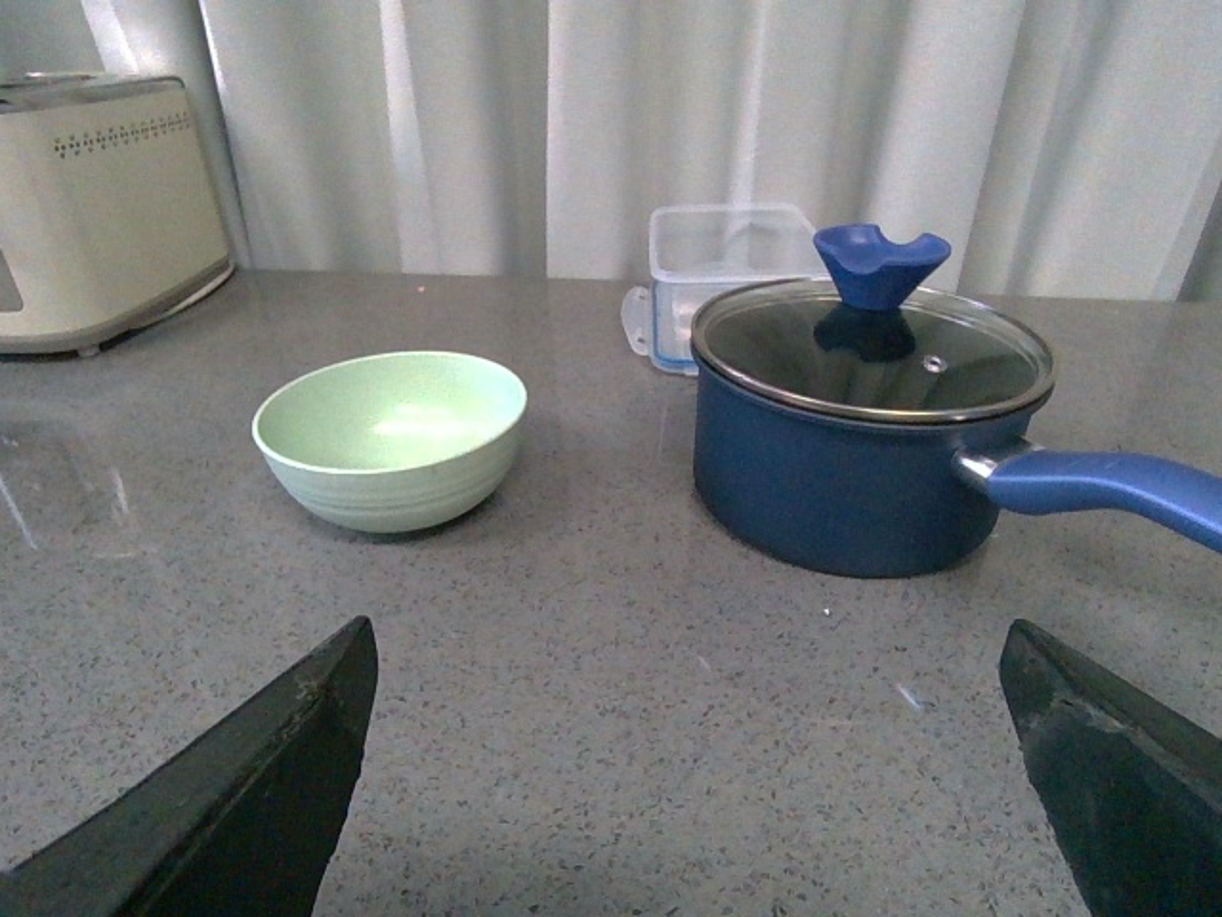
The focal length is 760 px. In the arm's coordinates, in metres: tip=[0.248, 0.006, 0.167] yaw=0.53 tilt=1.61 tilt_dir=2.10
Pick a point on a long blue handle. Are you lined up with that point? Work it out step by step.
Long blue handle: pixel (1108, 490)
Where the gripper would land if lowered straight down: below the image
Error right in the image ≈ 0.159 m
Error up in the image ≈ 0.145 m
Image right, in the arm's axes = (cos(yaw), sin(yaw)) = (cos(0.53), sin(0.53)) = (0.863, 0.506)
Image up, in the arm's axes = (-sin(yaw), cos(yaw)) = (-0.506, 0.863)
Move = error right · image right + error up · image up = 0.159 · (0.863, 0.506) + 0.145 · (-0.506, 0.863) = (0.064, 0.206) m
Target = tip + move = (0.248, 0.006) + (0.064, 0.206) = (0.312, 0.212) m
Distance to move = √(0.064² + 0.206²) = 0.216 m
Lined up (within 0.02 m)? 0.216 ≥ 0.02, so no
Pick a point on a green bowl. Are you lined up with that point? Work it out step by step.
Green bowl: pixel (392, 440)
Where the gripper would land if lowered straight down: below the image
Error right in the image ≈ -0.136 m
Error up in the image ≈ 0.309 m
Image right, in the arm's axes = (cos(yaw), sin(yaw)) = (cos(0.53), sin(0.53)) = (0.863, 0.506)
Image up, in the arm's axes = (-sin(yaw), cos(yaw)) = (-0.506, 0.863)
Move = error right · image right + error up · image up = -0.136 · (0.863, 0.506) + 0.309 · (-0.506, 0.863) = (-0.274, 0.198) m
Target = tip + move = (0.248, 0.006) + (-0.274, 0.198) = (-0.026, 0.204) m
Distance to move = √((-0.274)² + 0.198²) = 0.338 m
Lined up (within 0.02 m)? 0.338 ≥ 0.02, so no
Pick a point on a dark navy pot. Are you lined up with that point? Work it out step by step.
Dark navy pot: pixel (871, 432)
Where the gripper would land if lowered straight down: below the image
Error right in the image ≈ 0.093 m
Error up in the image ≈ 0.195 m
Image right, in the arm's axes = (cos(yaw), sin(yaw)) = (cos(0.53), sin(0.53)) = (0.863, 0.506)
Image up, in the arm's axes = (-sin(yaw), cos(yaw)) = (-0.506, 0.863)
Move = error right · image right + error up · image up = 0.093 · (0.863, 0.506) + 0.195 · (-0.506, 0.863) = (-0.018, 0.215) m
Target = tip + move = (0.248, 0.006) + (-0.018, 0.215) = (0.230, 0.221) m
Distance to move = √((-0.018)² + 0.215²) = 0.216 m
Lined up (within 0.02 m)? 0.216 ≥ 0.02, so no
